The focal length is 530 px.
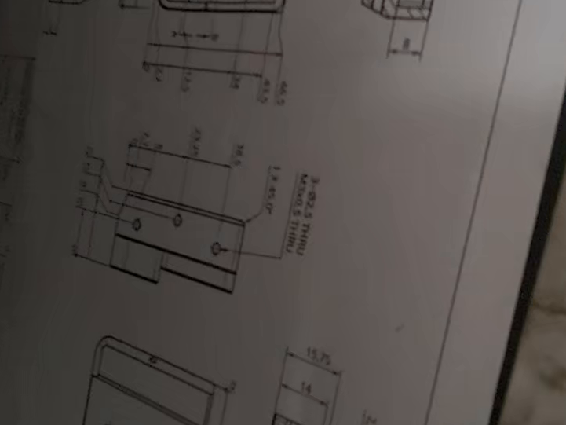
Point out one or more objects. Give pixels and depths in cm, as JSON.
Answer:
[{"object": "files", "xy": [231, 274], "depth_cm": 13.7}]

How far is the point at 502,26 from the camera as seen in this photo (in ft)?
0.335

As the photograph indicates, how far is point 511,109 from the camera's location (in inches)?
3.89

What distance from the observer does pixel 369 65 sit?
12.0cm

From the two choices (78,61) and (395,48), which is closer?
(395,48)

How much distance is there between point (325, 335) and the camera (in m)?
0.118

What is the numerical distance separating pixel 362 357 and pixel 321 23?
7.2cm

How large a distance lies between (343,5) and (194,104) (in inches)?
1.87

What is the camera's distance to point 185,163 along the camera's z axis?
5.92 inches

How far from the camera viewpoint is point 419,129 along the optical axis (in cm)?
11.0

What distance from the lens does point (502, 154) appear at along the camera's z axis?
9.9 centimetres

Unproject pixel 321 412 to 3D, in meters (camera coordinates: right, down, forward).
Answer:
(0.009, 0.042, 0.116)

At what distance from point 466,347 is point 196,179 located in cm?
8.2

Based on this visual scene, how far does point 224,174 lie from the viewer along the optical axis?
14.2cm

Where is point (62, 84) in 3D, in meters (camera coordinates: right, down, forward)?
(-0.064, -0.035, 0.186)

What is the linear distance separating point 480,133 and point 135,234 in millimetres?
99

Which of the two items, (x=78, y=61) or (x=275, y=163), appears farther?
(x=78, y=61)
